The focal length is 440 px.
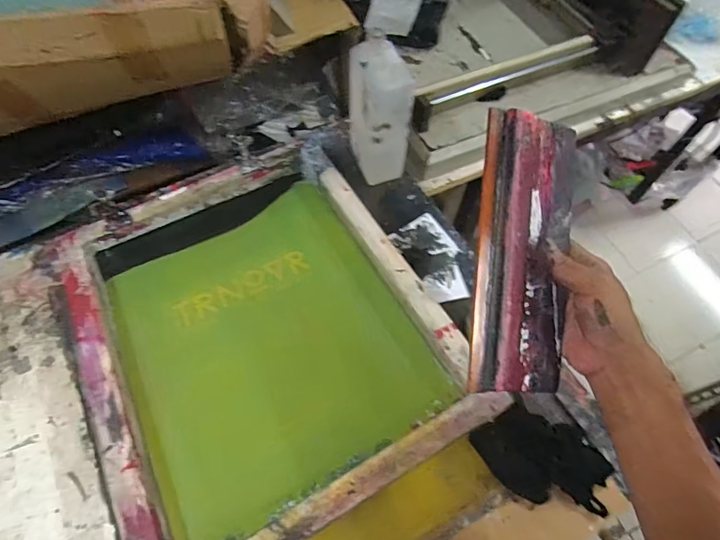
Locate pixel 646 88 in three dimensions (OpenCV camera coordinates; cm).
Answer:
(58.2, -36.8, 89.3)

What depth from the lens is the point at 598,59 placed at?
0.894m

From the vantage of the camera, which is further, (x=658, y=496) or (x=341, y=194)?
(x=341, y=194)

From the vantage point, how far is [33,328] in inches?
23.82

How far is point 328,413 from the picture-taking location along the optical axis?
0.549 meters

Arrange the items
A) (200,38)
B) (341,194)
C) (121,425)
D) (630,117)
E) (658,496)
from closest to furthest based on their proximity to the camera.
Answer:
(658,496), (121,425), (200,38), (341,194), (630,117)

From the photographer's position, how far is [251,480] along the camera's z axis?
1.646 feet

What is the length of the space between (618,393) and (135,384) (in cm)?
51.9

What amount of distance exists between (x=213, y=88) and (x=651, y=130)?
1359 millimetres

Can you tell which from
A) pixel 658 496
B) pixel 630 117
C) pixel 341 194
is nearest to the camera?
pixel 658 496

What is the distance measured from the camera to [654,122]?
1404 millimetres

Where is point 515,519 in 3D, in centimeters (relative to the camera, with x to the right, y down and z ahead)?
(17.9, 28.7, 50.7)

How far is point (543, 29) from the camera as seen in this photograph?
996 mm

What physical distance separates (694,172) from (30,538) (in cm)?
179.9

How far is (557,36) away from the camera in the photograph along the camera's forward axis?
3.176 feet

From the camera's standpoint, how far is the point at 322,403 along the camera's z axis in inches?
21.80

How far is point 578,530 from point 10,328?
2.524 feet

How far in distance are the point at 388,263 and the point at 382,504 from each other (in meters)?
0.306

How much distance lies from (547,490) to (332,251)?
15.91 inches

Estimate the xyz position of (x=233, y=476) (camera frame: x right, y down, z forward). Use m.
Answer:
(-0.144, 0.234, 0.499)

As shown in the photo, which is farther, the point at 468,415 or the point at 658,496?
the point at 468,415

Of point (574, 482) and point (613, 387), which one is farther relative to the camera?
point (574, 482)

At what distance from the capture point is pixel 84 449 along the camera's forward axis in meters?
0.537
